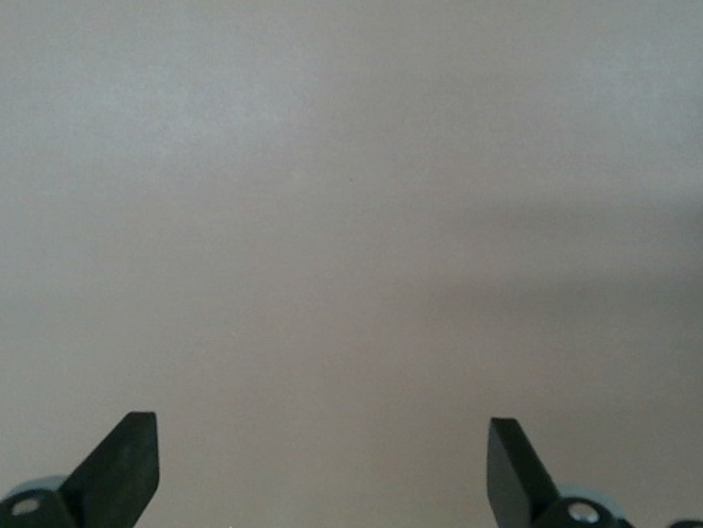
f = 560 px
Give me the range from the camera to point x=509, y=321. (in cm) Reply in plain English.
It's about 62.4 cm away.

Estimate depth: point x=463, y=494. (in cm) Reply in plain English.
I'd estimate 66.7 cm.

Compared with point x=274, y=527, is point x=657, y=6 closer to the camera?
yes

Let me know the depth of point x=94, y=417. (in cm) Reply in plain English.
Around 66.7 cm.

